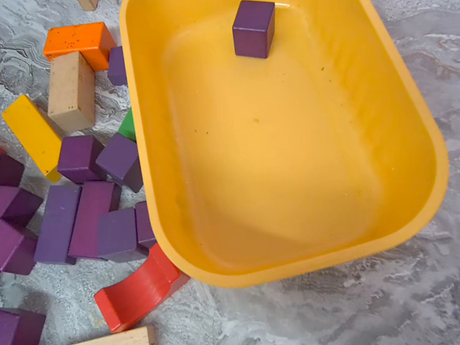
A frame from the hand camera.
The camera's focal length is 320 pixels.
Hey, how wide's the purple cube at x=254, y=22, in cm?
Answer:
about 3 cm
Range to the purple cube at x=254, y=22, in cm?
Answer:
about 26 cm
